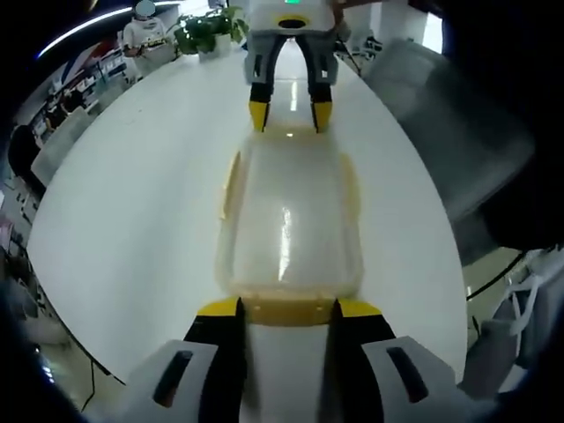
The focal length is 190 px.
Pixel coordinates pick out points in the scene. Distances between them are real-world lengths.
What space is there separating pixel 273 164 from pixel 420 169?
19.4cm

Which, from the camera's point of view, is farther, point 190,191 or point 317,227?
point 190,191

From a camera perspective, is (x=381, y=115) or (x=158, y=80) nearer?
(x=381, y=115)

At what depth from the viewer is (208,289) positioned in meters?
0.129

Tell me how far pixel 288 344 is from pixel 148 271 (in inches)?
5.48

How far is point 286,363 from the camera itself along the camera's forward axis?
0.330ft

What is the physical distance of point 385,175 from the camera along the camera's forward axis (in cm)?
19.0

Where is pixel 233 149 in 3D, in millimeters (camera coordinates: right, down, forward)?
(-65, -75, 212)

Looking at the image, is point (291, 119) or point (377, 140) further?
point (291, 119)

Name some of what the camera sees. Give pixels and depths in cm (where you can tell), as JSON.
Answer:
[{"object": "potted plant", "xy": [211, 31]}, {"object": "grey mesh chair", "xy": [441, 133]}, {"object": "person", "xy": [144, 31]}, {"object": "clear plastic container", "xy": [286, 221]}, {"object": "white table", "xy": [132, 193], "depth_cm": 18.2}]

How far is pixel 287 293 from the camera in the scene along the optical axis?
11.9 cm

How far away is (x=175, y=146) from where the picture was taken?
0.224 m

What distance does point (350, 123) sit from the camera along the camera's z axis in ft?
0.797

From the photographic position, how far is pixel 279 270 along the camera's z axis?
0.138 m

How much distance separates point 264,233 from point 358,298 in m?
0.092

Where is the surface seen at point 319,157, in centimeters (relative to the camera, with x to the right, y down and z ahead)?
(3.6, -6.0, 20.1)

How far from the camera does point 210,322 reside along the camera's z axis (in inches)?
2.94

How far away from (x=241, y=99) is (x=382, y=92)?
1.001 feet
